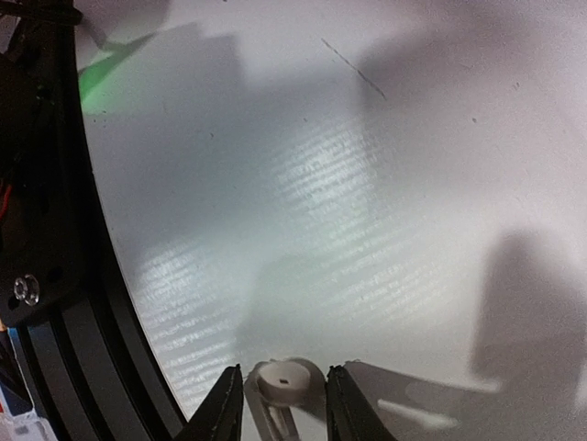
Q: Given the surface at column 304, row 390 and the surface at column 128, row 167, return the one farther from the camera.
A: the surface at column 128, row 167
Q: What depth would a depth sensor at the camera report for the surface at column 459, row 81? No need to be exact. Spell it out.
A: eleven centimetres
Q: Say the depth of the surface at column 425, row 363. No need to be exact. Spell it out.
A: nine centimetres
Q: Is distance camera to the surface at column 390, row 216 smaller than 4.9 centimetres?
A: no
